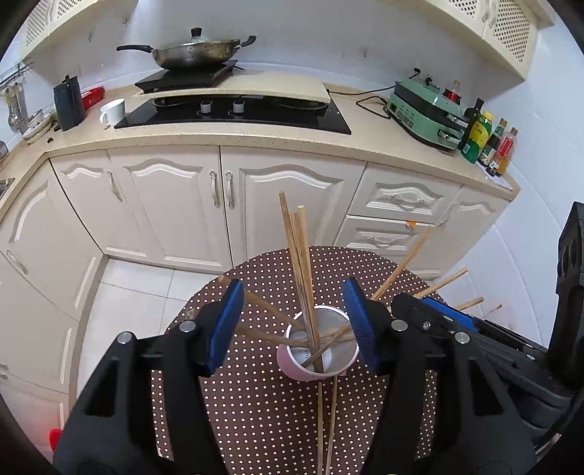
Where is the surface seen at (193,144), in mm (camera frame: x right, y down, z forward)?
(-256, -211, 513)

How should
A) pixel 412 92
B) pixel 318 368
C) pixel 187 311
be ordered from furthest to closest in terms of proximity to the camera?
1. pixel 412 92
2. pixel 187 311
3. pixel 318 368

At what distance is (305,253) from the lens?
19.2 centimetres

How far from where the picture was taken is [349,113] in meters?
0.713

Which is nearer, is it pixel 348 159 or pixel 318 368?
pixel 318 368

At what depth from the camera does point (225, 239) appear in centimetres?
83.0

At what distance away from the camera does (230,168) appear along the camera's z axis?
1.927ft

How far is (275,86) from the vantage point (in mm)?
582

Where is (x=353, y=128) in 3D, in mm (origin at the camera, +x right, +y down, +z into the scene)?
(181, -294, 621)

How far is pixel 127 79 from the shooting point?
29.74 inches

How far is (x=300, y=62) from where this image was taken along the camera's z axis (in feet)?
2.654

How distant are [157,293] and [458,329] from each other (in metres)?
1.193

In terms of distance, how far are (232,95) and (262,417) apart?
0.727 m

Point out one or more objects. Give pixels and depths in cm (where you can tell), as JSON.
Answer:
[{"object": "pink cup", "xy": [298, 367], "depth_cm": 18.6}, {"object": "white mug", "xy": [113, 111]}, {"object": "black stove", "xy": [234, 113], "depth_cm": 56.5}, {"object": "round table", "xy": [256, 413], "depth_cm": 21.7}, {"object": "green appliance", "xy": [425, 110], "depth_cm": 59.3}, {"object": "cream kitchen cabinet", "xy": [226, 197], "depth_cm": 66.6}]

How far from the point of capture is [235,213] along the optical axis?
28.44 inches

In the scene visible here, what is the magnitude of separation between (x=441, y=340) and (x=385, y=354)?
1.12 inches

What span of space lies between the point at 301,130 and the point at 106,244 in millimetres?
1091

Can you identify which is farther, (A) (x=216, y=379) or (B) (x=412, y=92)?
(B) (x=412, y=92)
